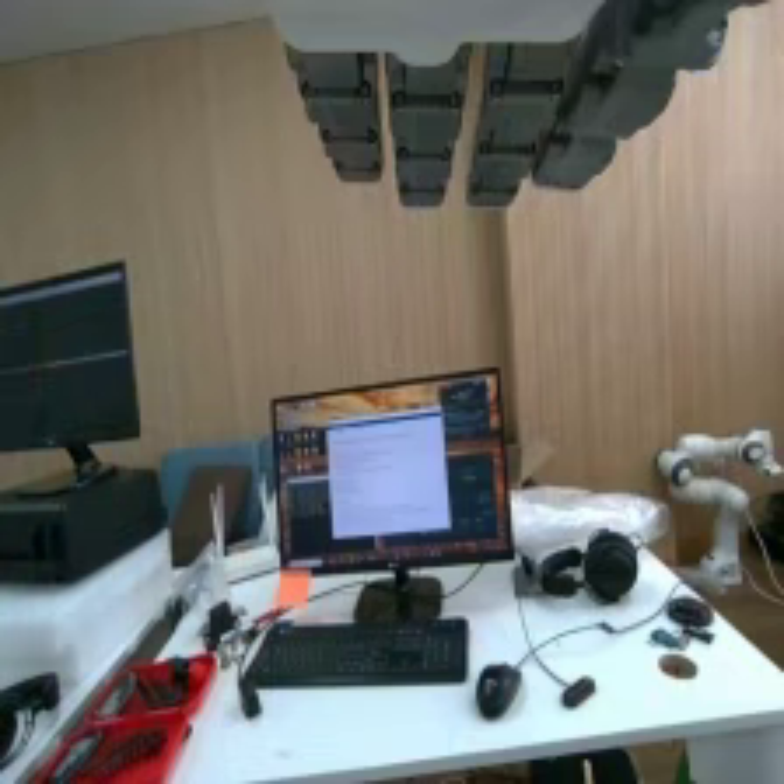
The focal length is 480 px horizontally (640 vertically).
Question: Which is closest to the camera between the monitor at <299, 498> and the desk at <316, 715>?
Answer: desk

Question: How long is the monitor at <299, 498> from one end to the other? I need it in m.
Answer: 0.520

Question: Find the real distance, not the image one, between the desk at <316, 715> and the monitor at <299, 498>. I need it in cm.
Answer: 38.2

